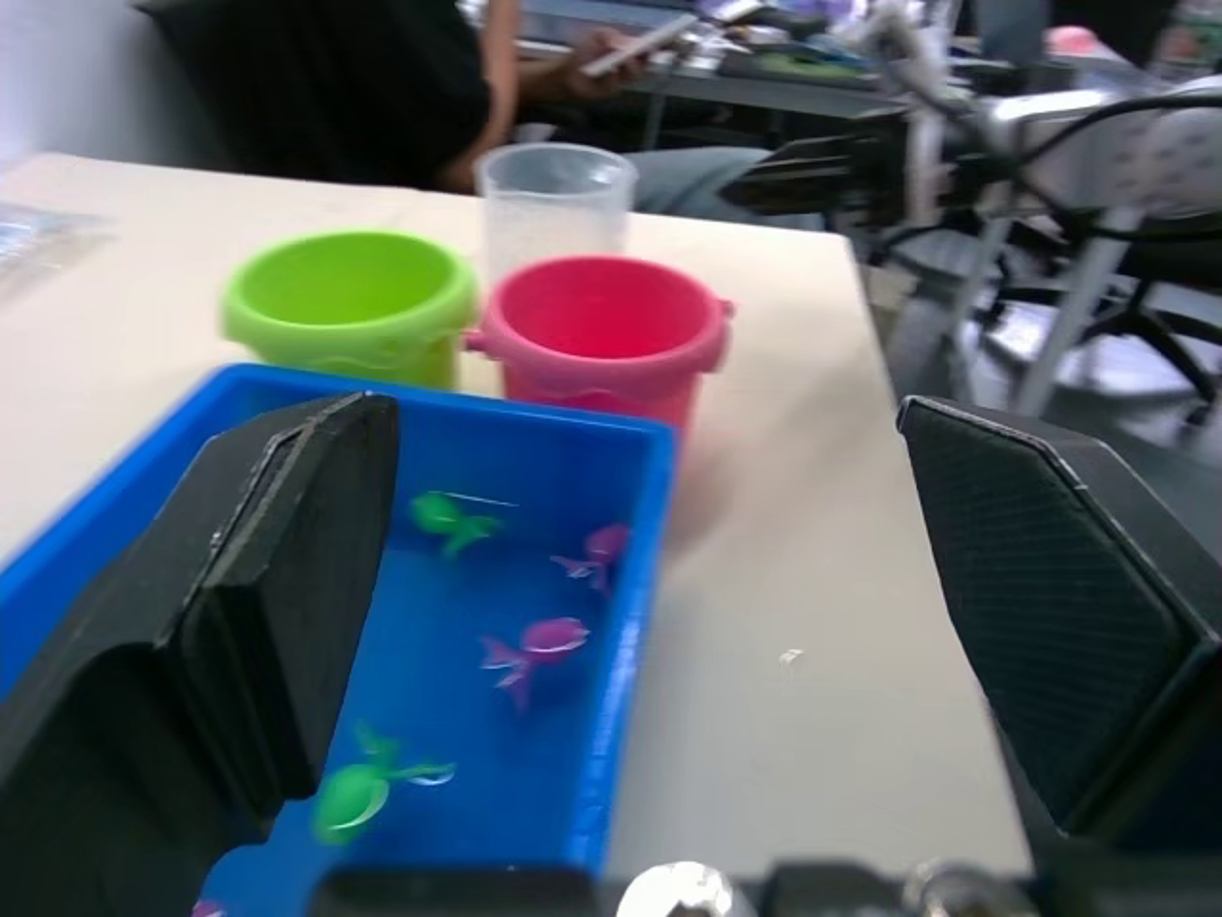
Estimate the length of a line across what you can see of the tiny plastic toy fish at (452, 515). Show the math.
Physical size ≈ 2.9 cm
Opposite edges: (431, 491), (475, 541)
Size in pixels = √((475 - 431)² + (541 - 491)²) = 67 px
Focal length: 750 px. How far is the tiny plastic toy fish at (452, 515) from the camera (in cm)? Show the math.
Distance from the camera = focal length · physical size / size in pixels = 750 · 2.9 / 67 = 32.5 cm
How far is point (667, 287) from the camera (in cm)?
37.0
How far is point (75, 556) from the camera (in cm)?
24.0
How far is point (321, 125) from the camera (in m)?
0.864
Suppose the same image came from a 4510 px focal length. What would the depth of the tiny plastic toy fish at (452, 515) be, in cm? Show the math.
Distance from the camera = focal length · physical size / size in pixels = 4510 · 2.9 / 67 = 195.2 cm
